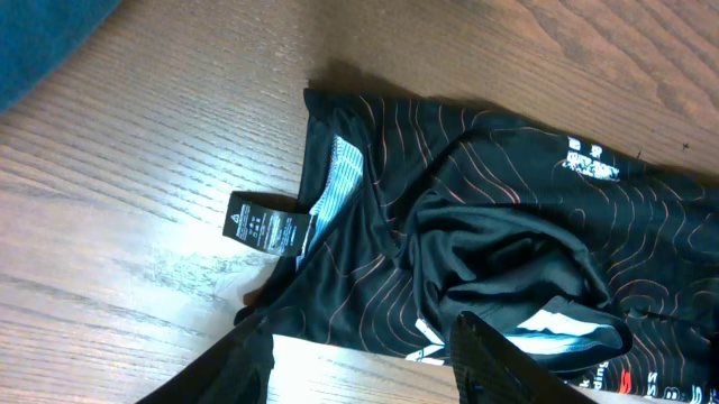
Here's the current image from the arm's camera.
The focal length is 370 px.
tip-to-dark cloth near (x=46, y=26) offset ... Left by 5 in; up by 3 in; forward by 3 in
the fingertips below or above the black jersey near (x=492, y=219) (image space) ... Below
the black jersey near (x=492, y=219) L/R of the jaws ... Right
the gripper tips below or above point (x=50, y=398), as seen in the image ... Above
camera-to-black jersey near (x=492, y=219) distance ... 9 in
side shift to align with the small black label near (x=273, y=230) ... Left by 2 in
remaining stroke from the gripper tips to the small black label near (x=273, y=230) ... 5 in
